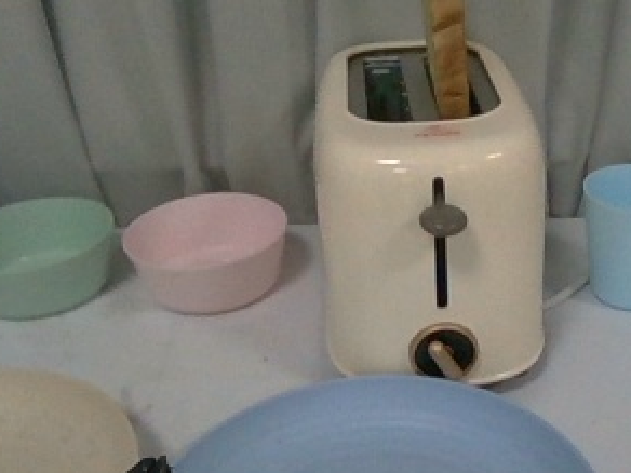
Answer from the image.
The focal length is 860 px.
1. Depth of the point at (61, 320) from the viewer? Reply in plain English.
From the lens, the point at (61, 320) is about 63.2 cm away.
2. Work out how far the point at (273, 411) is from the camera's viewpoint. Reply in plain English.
From where the picture was taken, the point at (273, 411) is about 48.3 cm away.
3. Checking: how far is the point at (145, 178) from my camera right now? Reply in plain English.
Measured from the camera, the point at (145, 178) is 71.2 cm away.
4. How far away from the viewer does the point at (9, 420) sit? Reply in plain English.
Measured from the camera, the point at (9, 420) is 52.2 cm away.
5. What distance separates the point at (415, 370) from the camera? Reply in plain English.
The distance from the camera to the point at (415, 370) is 49.2 cm.
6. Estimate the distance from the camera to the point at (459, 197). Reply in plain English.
Looking through the camera, the point at (459, 197) is about 45.1 cm away.
